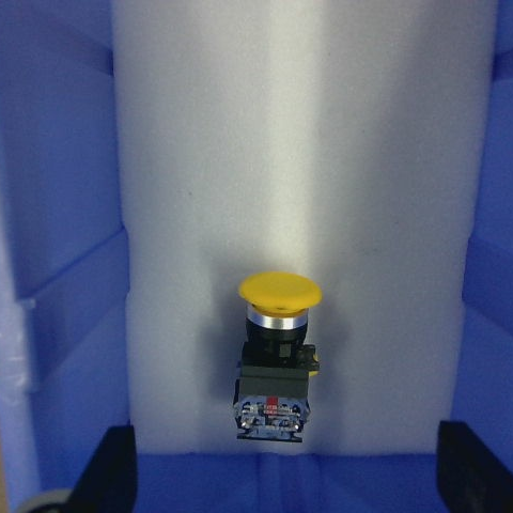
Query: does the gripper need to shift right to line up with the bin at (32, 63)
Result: no
